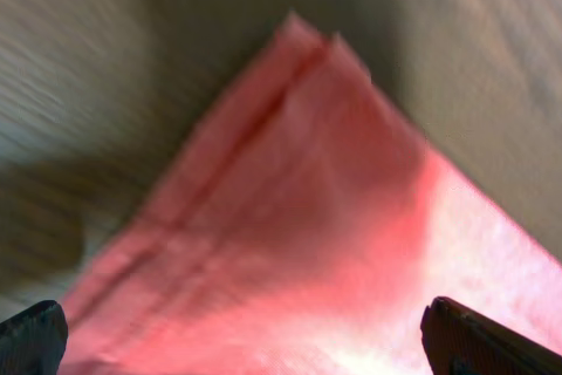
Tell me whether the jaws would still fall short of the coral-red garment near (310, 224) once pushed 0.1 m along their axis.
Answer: no
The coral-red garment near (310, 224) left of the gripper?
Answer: no
